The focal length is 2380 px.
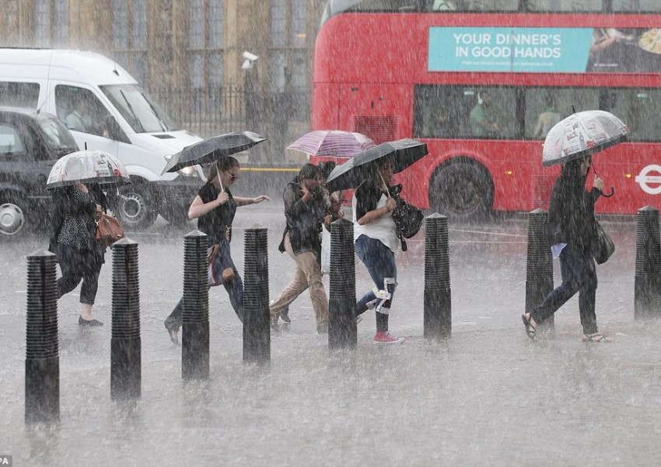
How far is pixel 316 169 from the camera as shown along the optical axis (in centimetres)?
1784

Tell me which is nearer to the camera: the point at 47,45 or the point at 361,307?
the point at 361,307

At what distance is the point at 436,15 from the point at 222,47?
123 ft

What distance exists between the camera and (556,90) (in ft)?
122

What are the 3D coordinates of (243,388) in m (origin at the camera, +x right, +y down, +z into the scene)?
(-0.51, 0.91, 14.01)

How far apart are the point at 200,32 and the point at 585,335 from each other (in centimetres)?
5855

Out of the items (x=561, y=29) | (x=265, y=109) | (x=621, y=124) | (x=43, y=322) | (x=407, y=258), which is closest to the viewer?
(x=43, y=322)

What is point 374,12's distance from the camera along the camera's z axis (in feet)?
121

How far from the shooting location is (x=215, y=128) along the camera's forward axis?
228 feet

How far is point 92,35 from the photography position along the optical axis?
7650 centimetres

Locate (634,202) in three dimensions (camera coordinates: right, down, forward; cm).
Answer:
(468, -47, 3653)

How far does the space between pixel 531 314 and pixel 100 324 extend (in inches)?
154

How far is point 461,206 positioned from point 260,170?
882 centimetres

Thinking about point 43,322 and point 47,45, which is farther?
point 47,45

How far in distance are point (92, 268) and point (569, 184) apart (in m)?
4.40

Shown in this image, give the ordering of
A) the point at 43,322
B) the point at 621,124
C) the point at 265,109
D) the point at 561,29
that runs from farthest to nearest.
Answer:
the point at 265,109
the point at 561,29
the point at 621,124
the point at 43,322

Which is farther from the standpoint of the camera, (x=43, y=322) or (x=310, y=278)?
(x=310, y=278)

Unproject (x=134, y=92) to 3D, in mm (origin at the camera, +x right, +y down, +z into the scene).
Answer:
(-2961, -2137, 36000)

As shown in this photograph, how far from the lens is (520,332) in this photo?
18.1m

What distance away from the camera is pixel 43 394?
12375 millimetres

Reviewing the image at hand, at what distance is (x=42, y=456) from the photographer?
435 inches

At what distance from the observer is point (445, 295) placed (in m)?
17.5

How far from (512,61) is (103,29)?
134 ft
